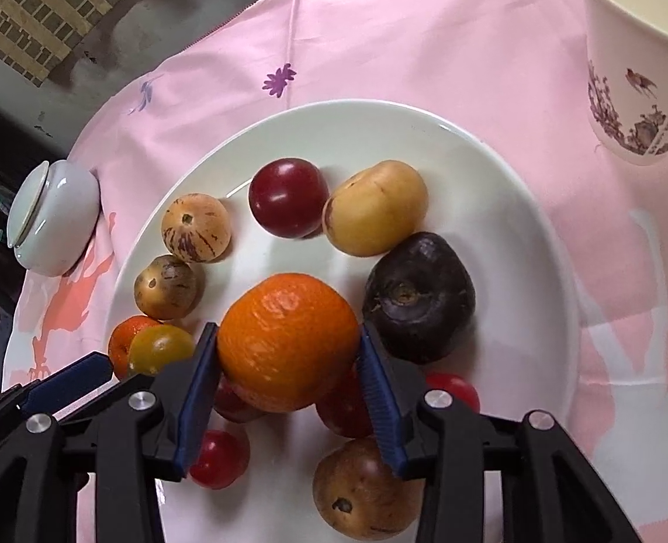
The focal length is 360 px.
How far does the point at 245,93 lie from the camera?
0.26m

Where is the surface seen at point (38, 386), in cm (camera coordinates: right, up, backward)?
(-15.2, -6.6, -13.5)

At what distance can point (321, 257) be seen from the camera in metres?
0.18

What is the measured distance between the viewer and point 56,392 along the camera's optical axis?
5.60 inches

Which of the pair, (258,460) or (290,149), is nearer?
(258,460)

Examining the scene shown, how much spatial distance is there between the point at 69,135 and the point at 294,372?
145.3 centimetres

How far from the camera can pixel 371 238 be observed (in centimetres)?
13.7

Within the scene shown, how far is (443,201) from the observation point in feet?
0.50

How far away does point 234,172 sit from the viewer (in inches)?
8.45

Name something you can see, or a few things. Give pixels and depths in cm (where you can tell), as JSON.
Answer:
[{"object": "brown round fruit", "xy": [363, 490], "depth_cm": 10.3}, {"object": "dark purple fruit", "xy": [418, 298], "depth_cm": 12.9}, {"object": "plate", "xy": [499, 186], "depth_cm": 12.8}, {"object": "large orange", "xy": [288, 341], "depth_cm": 9.9}, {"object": "patterned paper cup", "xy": [652, 46]}]

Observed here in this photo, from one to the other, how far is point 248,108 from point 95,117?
39.6 cm

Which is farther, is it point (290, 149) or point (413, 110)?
point (290, 149)

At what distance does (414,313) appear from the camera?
128mm

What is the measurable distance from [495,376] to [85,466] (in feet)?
0.44

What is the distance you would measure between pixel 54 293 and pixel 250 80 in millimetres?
345

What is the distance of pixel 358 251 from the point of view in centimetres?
14.3

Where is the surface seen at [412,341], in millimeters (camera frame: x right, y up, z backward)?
(29, -26, -128)

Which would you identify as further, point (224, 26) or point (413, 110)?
point (224, 26)
